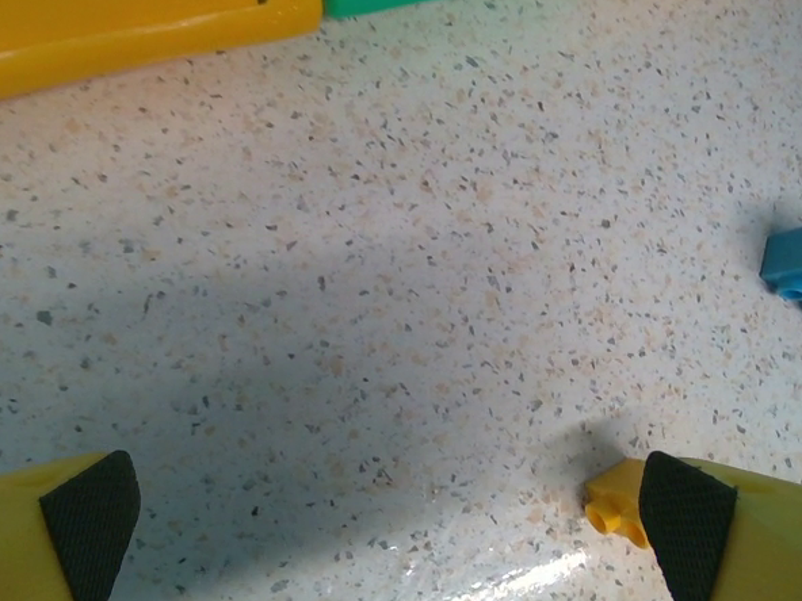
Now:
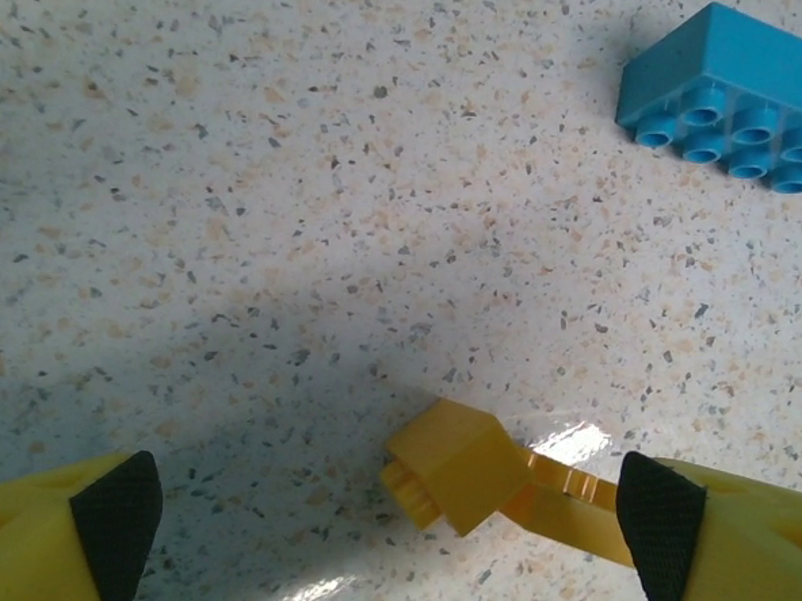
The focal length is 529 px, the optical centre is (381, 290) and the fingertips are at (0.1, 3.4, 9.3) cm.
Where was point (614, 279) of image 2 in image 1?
[752, 393]
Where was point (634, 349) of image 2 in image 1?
[764, 451]
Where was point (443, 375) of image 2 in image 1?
[629, 440]
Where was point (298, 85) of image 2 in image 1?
[554, 209]
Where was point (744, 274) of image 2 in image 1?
out of view
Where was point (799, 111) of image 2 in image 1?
out of view
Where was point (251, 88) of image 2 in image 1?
[524, 204]
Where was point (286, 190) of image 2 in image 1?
[539, 281]
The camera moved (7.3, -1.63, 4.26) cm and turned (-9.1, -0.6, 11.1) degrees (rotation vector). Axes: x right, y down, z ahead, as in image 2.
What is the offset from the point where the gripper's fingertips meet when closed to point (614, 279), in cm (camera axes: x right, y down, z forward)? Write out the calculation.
Same point in image 1: (752, 393)
Lens distortion: small
Corrected for the turn = (752, 393) rotated by (9.1, 0.6, -11.1) degrees = (762, 235)
Disparity in x = 762 - 614 = 148 px
Pixels from centre = 762 - 381 = 381 px
Depth = (focal length × move right - pixels from centre × move ahead) / disparity = (529 × 7.3 - 381 × 4.26) / 148 = (3861.7 - 1623.06) / 148 = 2238.64 / 148 = 15.1 cm
Right of the camera = (x - centre x) × depth / focal length = (614 - 381) × 15.1 / 529 = 6.7 cm
Down from the camera = (y - centre y) × depth / focal length = (279 - 290) × 15.1 / 529 = -0.3 cm
Offset = (right, down, depth) - fingertips = (6.7, -0.3, 15.1) - (0.1, 3.4, 9.3) = (6.6, -3.7, 5.8) cm
If I closed now, would that point be between the fingertips? no
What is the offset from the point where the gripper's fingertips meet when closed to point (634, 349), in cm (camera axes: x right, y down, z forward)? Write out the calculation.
Same point in image 1: (764, 451)
Lens distortion: small
Corrected for the turn = (764, 451) rotated by (9.1, 0.6, -11.1) degrees = (779, 289)
Disparity in x = 779 - 634 = 145 px
Pixels from centre = 779 - 381 = 398 px
Depth = (focal length × move right - pixels from centre × move ahead) / disparity = (529 × 7.3 - 398 × 4.26) / 145 = (3861.7 - 1695.48) / 145 = 2166.22 / 145 = 14.9 cm
Right of the camera = (x - centre x) × depth / focal length = (634 - 381) × 14.9 / 529 = 7.1 cm
Down from the camera = (y - centre y) × depth / focal length = (349 - 290) × 14.9 / 529 = 1.7 cm
Offset = (right, down, depth) - fingertips = (7.1, 1.7, 14.9) - (0.1, 3.4, 9.3) = (7.0, -1.7, 5.6) cm
If I closed now, would that point be between the fingertips? no
